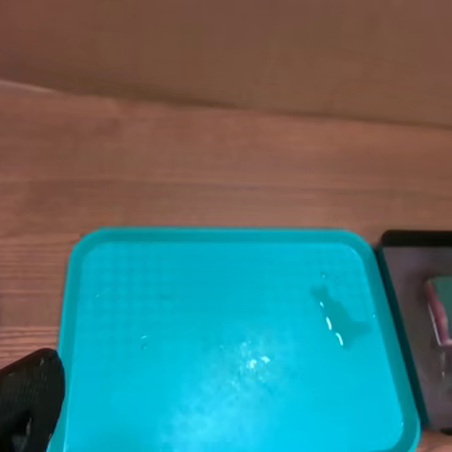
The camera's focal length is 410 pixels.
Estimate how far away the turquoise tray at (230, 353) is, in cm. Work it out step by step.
Actual size ≈ 41.3 cm
Edges: (59, 340), (397, 340)
Apparent size = 397 - 59 = 338 px
Depth = focal length * actual size / apparent size = 410 * 41.3 / 338 = 50.1 cm
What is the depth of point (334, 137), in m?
0.715
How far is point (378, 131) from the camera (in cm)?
74.9
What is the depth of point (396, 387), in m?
0.514
